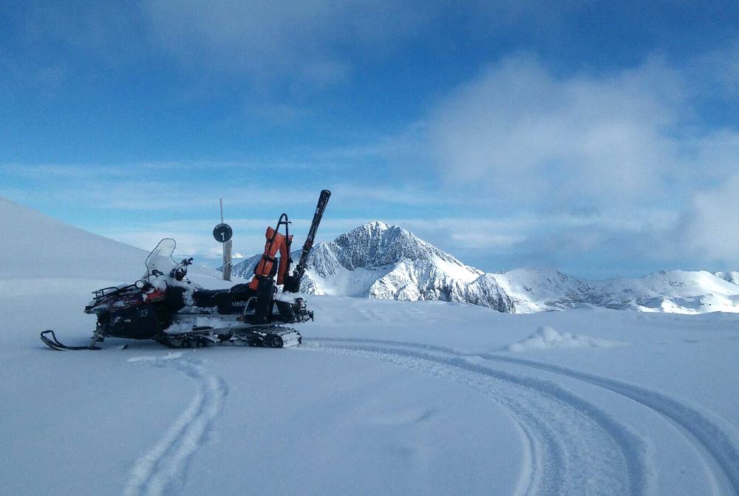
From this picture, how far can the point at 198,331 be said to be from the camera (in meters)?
9.64

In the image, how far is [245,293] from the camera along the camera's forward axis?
976 centimetres

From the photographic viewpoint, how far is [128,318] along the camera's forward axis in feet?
30.6

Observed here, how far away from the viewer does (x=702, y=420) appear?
15.8 ft

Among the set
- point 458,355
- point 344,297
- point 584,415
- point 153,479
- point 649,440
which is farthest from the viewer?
point 344,297

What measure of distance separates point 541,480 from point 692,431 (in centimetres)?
207

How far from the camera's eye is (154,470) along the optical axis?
3.78 m

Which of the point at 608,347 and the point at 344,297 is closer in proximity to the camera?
the point at 608,347

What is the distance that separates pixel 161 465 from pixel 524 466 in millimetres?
3064

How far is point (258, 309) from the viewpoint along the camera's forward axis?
31.3 ft

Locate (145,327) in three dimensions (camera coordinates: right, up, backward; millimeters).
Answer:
(-4559, -1613, -9398)

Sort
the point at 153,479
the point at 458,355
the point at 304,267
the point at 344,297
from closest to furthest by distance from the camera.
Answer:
the point at 153,479 < the point at 458,355 < the point at 304,267 < the point at 344,297

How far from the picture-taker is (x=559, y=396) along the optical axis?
596cm

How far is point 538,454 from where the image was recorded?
4223mm

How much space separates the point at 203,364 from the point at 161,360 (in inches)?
39.0

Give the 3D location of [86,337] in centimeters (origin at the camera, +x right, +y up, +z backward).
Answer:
(-630, -199, -1027)

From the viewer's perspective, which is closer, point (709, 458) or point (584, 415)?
point (709, 458)

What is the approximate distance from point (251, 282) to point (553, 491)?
24.3 ft

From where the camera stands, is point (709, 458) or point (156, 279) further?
point (156, 279)

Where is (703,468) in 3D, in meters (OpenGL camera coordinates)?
(2.81, -1.85, -3.88)

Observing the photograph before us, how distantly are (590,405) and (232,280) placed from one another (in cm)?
1562

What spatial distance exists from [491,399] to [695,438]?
2.11m

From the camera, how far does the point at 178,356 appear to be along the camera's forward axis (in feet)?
28.8
